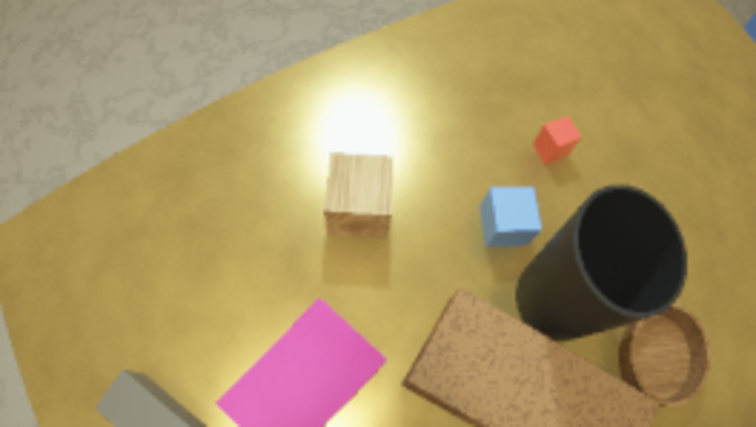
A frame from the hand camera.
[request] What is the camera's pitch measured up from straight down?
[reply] 23 degrees
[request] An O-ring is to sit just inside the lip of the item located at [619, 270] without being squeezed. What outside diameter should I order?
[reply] 8 centimetres
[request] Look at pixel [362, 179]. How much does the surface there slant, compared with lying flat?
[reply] 0 degrees
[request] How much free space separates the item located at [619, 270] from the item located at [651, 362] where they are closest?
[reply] 3 centimetres
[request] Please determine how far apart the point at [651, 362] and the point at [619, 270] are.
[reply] 10 centimetres
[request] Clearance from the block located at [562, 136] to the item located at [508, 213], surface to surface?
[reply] 5 centimetres
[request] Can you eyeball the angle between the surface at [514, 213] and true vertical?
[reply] 90 degrees
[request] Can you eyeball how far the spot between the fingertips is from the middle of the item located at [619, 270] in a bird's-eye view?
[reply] 21 centimetres
